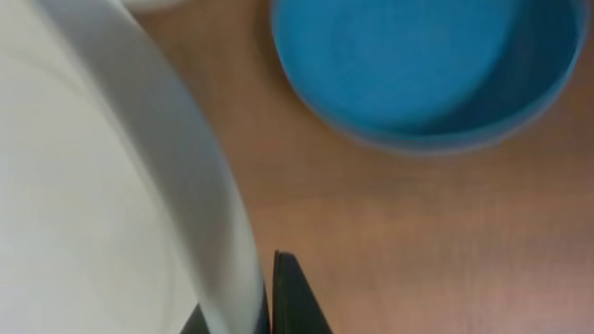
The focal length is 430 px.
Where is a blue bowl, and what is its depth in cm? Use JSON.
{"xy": [429, 11], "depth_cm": 34.4}
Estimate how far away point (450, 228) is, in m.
0.288
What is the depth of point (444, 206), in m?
0.293
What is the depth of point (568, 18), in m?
0.275
